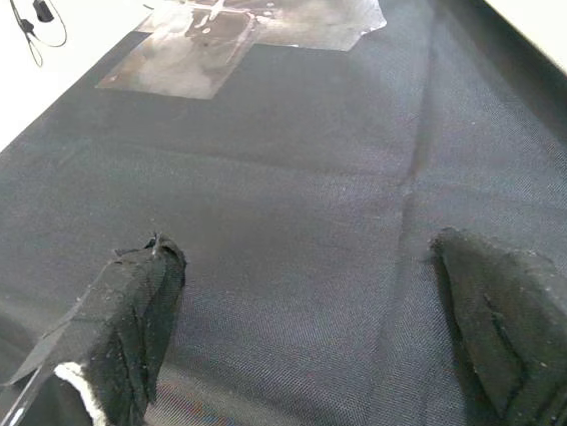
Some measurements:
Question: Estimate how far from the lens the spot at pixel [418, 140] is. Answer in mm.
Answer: approx. 150 millimetres

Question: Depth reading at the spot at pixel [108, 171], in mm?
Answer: approx. 163 millimetres

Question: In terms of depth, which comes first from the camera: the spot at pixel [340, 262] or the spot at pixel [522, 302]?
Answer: the spot at pixel [522, 302]

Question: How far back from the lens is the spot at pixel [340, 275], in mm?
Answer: approx. 112 millimetres

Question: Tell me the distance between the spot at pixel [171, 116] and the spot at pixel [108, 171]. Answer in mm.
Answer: approx. 39 millimetres

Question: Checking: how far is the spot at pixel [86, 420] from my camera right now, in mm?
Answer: approx. 61 millimetres

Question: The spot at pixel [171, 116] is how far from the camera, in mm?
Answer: approx. 184 millimetres

